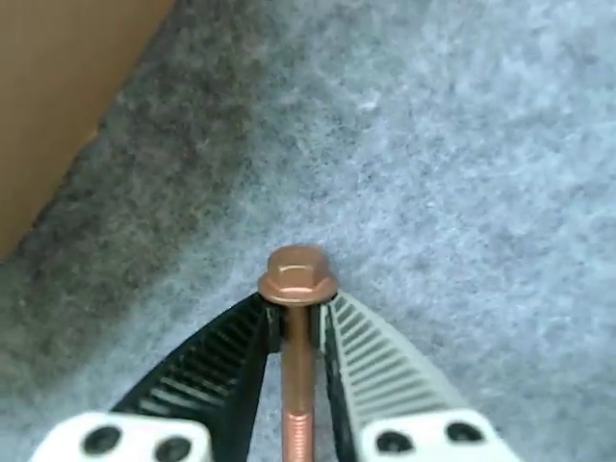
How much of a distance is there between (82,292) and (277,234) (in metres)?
0.060

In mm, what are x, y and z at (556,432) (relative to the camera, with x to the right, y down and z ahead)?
(71, 58, 124)

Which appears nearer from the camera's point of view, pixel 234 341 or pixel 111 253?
pixel 234 341

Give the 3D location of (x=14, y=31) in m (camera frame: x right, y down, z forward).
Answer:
(-0.042, -0.029, 0.063)

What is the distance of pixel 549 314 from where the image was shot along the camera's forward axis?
11.5 centimetres

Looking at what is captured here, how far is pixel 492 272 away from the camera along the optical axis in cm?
11.3

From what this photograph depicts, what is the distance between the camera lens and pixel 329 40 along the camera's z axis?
102 mm

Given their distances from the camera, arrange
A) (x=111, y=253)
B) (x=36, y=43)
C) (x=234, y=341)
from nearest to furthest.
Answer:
(x=36, y=43), (x=234, y=341), (x=111, y=253)

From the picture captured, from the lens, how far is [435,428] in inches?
2.88

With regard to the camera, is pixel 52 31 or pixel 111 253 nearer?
pixel 52 31

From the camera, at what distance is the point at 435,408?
8.0 cm

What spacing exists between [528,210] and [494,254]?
14 millimetres

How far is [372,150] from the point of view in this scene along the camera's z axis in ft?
0.355

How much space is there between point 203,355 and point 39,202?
59mm

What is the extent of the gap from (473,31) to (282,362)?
9.4 cm

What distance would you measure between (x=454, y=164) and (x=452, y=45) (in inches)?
1.07

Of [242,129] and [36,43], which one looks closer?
[36,43]

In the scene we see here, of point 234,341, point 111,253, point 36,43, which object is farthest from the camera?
point 111,253

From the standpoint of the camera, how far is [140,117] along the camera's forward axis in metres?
0.112

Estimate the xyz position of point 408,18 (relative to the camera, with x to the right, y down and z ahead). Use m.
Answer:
(0.023, -0.048, 0.100)

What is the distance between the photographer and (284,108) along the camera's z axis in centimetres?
10.8

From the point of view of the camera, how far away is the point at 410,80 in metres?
0.103
